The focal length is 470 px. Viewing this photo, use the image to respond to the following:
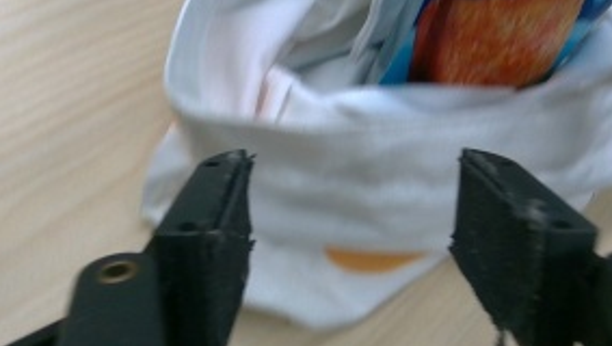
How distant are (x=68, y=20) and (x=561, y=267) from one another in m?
0.25

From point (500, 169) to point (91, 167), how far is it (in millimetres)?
174

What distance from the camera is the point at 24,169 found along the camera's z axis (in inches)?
7.87

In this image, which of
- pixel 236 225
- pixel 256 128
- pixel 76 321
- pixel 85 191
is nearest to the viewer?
pixel 76 321

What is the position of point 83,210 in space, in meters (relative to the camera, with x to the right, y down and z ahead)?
(-0.092, 0.015, 0.197)

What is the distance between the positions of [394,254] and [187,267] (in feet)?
0.48

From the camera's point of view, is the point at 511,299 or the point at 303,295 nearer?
the point at 511,299

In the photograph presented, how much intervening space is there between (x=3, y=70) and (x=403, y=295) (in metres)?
0.21

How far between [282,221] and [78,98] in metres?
0.11

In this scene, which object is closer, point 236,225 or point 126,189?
point 236,225

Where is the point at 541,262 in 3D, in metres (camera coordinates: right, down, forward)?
(0.036, 0.014, 0.070)

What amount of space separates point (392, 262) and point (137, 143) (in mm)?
127

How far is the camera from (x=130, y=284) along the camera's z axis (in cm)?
6.7

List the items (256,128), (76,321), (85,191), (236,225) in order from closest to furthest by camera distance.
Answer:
(76,321) → (236,225) → (256,128) → (85,191)

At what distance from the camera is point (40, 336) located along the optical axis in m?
0.07

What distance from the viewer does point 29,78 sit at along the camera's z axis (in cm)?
22.0

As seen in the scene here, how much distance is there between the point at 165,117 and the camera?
22.6 cm

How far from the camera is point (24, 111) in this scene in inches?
8.34

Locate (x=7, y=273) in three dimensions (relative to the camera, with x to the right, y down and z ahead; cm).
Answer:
(-11.2, 3.8, 18.0)

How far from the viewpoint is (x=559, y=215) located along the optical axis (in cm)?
7.3

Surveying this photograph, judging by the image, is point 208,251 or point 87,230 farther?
point 87,230

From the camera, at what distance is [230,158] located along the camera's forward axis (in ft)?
0.33

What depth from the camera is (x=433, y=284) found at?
0.21 meters
